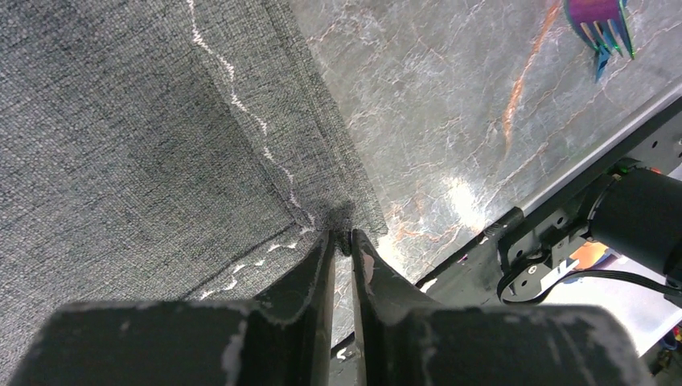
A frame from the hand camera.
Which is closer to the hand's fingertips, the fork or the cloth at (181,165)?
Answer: The cloth.
